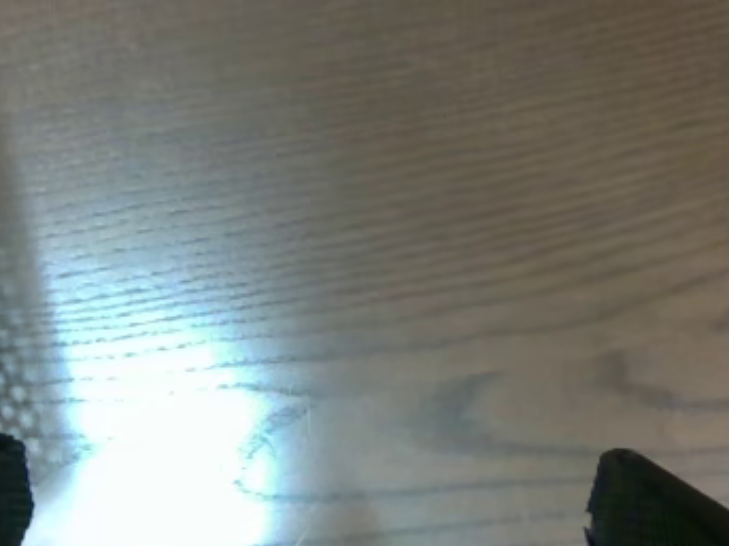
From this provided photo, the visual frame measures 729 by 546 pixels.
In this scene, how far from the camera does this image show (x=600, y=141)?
27.7cm

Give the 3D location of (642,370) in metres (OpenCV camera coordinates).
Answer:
(0.120, 0.042, 0.313)

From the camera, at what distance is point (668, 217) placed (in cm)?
29.3

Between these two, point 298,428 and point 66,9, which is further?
point 298,428

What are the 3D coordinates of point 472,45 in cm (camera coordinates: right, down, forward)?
(4.0, -8.4, 25.7)

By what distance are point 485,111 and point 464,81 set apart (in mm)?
14

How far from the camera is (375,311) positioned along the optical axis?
28.3 centimetres

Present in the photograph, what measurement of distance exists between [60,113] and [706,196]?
10.07 inches

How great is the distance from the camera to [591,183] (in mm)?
282

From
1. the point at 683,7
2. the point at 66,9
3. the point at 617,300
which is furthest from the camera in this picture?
the point at 617,300

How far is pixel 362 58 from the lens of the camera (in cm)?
25.1

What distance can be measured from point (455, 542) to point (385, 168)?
0.177 meters

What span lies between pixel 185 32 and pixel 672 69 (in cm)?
18.5

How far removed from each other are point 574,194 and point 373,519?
16.6cm

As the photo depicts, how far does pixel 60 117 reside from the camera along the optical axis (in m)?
0.238

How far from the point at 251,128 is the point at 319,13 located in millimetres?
48

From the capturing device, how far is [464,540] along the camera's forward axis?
32.6cm

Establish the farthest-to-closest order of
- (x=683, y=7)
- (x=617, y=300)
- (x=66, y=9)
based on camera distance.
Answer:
(x=617, y=300) → (x=683, y=7) → (x=66, y=9)

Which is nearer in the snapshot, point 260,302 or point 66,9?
point 66,9

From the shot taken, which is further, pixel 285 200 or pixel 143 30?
pixel 285 200

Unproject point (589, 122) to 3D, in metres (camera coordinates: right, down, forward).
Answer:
(0.087, -0.059, 0.274)

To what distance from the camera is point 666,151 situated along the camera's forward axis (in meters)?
0.283

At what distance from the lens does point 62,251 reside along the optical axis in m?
0.253
